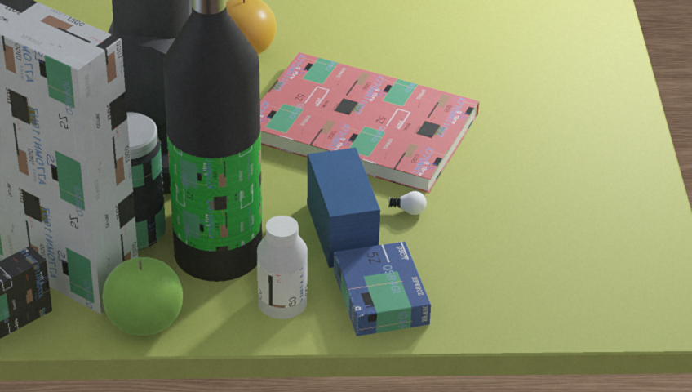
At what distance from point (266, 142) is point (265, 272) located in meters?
0.266

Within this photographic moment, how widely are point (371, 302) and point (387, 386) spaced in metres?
1.108

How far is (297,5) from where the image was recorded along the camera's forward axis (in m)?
2.102

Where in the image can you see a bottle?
(214, 144)

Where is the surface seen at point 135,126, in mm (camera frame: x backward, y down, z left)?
(-1705, -67, 203)

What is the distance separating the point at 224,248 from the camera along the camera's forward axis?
67.20 inches

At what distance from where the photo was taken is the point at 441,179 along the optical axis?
1.860m

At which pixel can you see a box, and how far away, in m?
[381, 288], 1.691 m

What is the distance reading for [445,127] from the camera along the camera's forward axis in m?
1.896

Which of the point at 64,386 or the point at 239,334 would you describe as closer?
the point at 239,334

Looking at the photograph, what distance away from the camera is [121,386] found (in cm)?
275.5

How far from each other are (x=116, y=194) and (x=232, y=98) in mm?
146

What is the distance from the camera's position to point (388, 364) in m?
1.669

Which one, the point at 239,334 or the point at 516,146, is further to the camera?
the point at 516,146

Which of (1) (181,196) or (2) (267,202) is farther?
(2) (267,202)

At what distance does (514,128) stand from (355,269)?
31.4cm

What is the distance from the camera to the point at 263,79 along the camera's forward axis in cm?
198.8

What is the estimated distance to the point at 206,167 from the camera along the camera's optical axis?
1.641 metres

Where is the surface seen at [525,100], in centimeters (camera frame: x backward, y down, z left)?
(-196.8, -10.6, -19.9)
